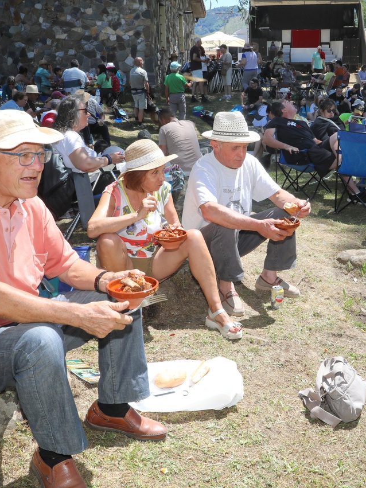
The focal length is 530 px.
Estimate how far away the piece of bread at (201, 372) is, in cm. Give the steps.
Opposite edges: (207, 362), (190, 382)
Physical size ≈ 14.5 cm
Size in pixels = sqrt((207 - 190)^2 + (382 - 362)^2) = 26 px
Depth = focal length * physical size / size in pixels = 530 * 14.5 / 26 = 295.6 cm
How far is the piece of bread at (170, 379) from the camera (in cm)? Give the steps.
Opposite edges: (154, 379), (186, 377)
Physical size ≈ 16.8 cm
Size in pixels = sqrt((186 - 154)^2 + (379 - 377)^2) = 32 px
Depth = focal length * physical size / size in pixels = 530 * 16.8 / 32 = 278.2 cm
